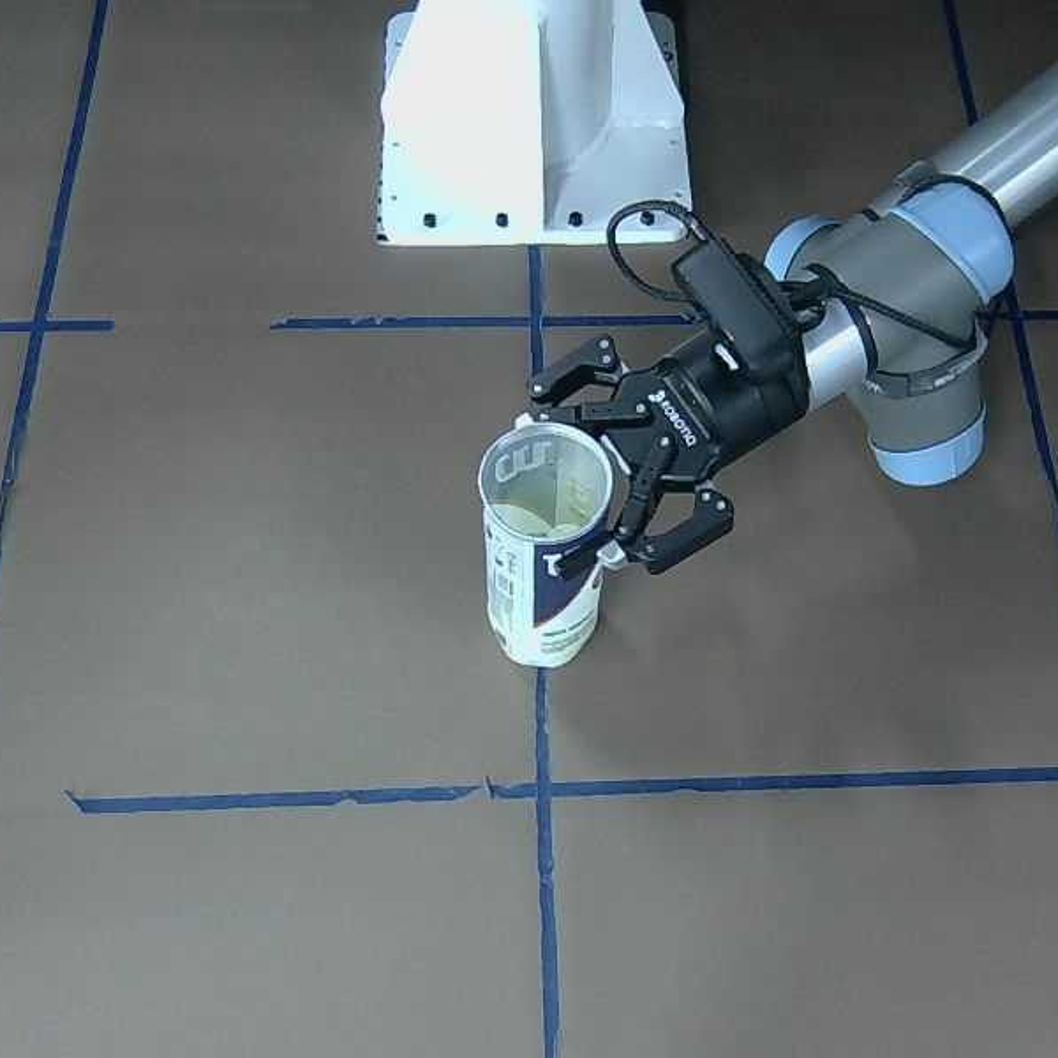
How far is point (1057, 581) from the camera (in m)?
0.92
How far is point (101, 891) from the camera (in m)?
0.79
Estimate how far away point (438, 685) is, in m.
0.86
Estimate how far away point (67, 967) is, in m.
0.77
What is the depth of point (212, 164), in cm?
104.9
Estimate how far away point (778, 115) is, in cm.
110.4
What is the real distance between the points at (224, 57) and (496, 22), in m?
0.32
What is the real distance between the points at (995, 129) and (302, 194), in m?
0.56
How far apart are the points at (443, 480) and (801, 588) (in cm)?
28.2
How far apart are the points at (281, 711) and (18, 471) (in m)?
0.29
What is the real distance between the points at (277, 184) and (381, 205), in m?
0.10
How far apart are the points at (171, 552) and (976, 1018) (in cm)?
64.2
